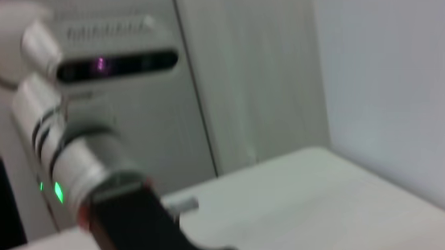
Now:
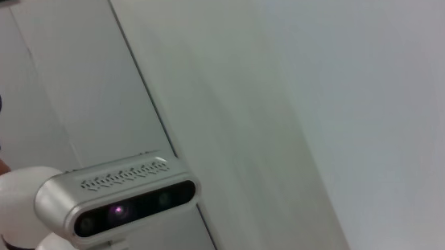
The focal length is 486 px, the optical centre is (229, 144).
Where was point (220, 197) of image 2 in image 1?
[211, 56]
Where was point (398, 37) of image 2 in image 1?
out of view
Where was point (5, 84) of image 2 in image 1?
out of view
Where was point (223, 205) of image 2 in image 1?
[212, 65]
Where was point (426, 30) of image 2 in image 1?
out of view
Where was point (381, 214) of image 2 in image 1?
[367, 107]
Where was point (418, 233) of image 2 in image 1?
[396, 132]
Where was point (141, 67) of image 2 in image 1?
out of view
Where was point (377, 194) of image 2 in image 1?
[368, 88]
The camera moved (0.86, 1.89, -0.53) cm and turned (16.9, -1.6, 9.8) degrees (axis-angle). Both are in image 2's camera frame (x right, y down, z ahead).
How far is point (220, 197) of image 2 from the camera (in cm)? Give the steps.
Match in image 1: (211, 56)
Lens distortion: small
With the camera's turn undone = (211, 56) rotated by (-16.9, 1.6, -9.8) degrees = (222, 203)
Parallax in y = 203 - 197 = 6 px, too small to triangulate
Depth by eye ≈ 149.1 cm
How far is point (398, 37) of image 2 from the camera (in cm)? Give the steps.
Match in image 1: out of view, so can't triangulate
Depth by eye ≈ 54.1 cm
